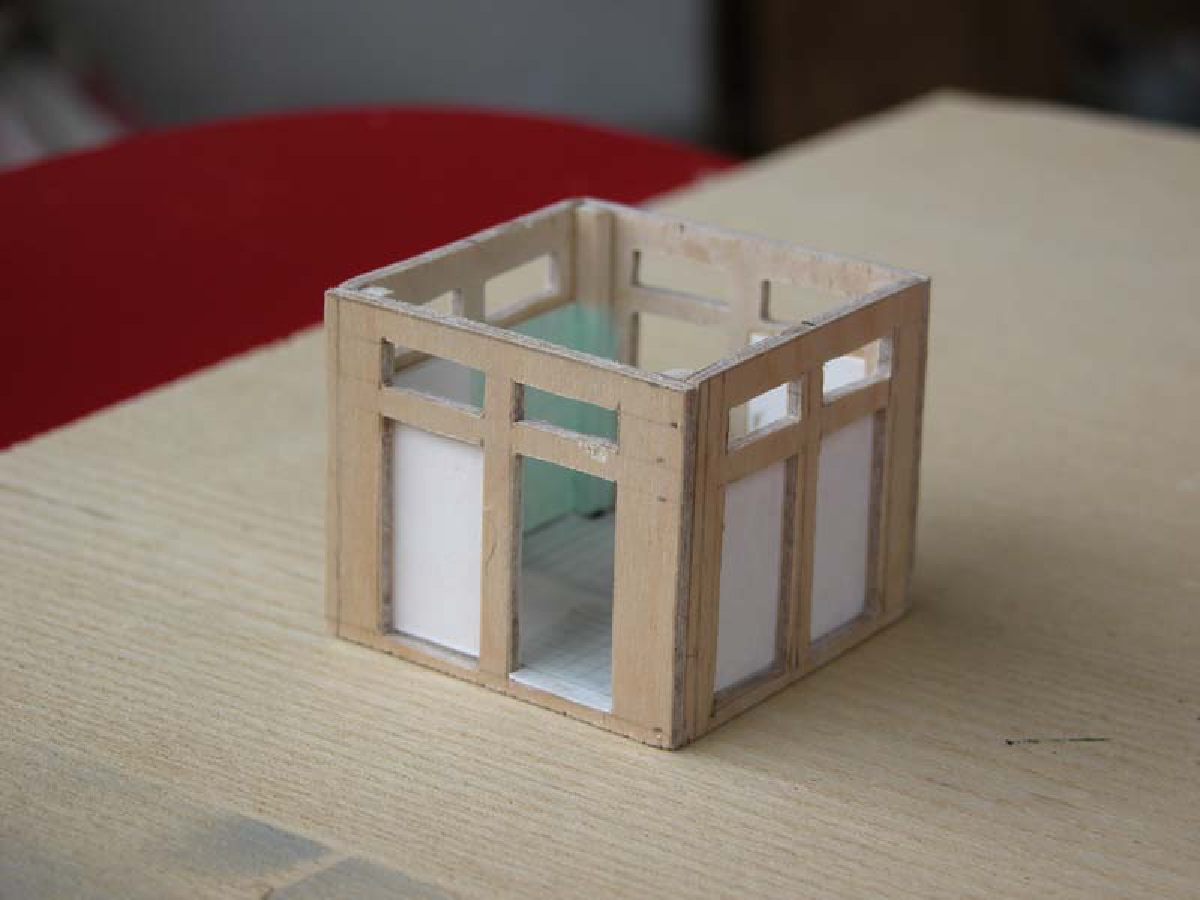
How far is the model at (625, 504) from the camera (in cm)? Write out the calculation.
Endpoints: (326, 466), (921, 462)
Actual size ≈ 6.6 cm
Size in pixels = √((921 - 326)² + (466 - 462)²) = 595 px
Focal length ≈ 3470 px
Depth = focal length × actual size / size in pixels = 3470 × 6.6 / 595 = 38.5 cm
